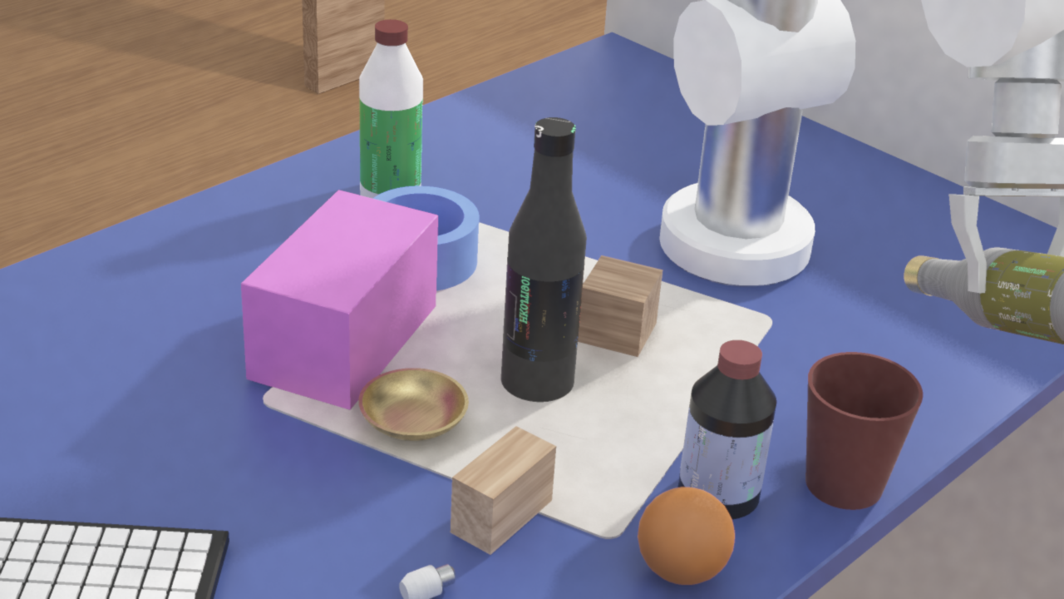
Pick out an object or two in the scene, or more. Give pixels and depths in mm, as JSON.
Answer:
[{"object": "bottle", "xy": [730, 429], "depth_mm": 1101}]

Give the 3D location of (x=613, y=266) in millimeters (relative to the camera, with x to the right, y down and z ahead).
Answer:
(68, -28, 1322)

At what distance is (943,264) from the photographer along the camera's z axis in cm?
120.1

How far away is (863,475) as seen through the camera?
1.140m

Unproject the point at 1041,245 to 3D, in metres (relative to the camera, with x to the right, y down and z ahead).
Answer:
(0.489, -0.052, 1.502)

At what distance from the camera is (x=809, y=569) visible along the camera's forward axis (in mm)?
1109

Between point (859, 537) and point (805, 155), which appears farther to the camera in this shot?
point (805, 155)

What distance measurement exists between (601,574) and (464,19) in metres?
2.815

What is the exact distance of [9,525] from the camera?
3.534ft

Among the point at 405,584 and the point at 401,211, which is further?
the point at 401,211

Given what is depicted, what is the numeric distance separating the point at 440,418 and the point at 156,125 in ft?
7.164

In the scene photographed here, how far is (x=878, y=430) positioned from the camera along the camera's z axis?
43.66 inches

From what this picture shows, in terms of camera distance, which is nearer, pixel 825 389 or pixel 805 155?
pixel 825 389

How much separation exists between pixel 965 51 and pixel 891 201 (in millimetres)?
461

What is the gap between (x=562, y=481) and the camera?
1.171m

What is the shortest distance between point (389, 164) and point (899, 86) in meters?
0.535

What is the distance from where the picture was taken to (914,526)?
180.9 cm

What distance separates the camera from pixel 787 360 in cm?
132.0
